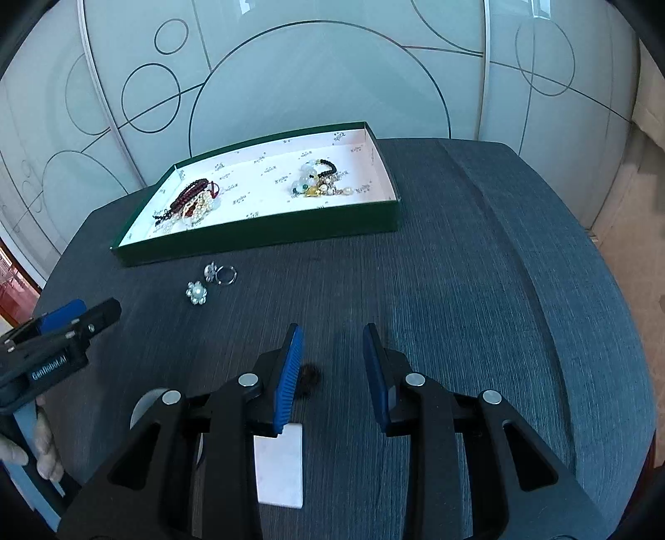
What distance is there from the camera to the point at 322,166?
318 millimetres

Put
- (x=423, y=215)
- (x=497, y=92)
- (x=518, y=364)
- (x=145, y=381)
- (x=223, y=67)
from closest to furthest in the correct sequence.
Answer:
(x=518, y=364) → (x=145, y=381) → (x=423, y=215) → (x=223, y=67) → (x=497, y=92)

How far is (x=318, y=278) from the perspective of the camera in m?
0.202

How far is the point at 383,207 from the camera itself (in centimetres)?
20.1

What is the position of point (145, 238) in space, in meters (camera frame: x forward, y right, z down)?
(0.282, -0.258, -0.042)

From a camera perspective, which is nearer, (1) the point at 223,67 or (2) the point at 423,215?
(2) the point at 423,215

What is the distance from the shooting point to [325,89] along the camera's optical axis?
340 millimetres

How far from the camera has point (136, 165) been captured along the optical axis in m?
0.408

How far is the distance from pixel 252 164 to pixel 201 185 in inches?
3.53

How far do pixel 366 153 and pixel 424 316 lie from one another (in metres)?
0.251

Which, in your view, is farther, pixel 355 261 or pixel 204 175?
pixel 204 175

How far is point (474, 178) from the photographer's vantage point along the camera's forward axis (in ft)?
0.889

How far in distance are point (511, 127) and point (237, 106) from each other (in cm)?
54.0

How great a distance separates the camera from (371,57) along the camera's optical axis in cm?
29.4

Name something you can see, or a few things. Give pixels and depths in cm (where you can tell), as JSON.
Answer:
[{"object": "white rectangular card", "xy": [278, 465], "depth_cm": 11.3}, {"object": "ring", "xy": [225, 273]}]

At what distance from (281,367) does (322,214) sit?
14.6cm

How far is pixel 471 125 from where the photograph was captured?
37.1cm

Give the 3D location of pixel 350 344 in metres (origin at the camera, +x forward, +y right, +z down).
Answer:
(0.163, 0.012, 0.050)
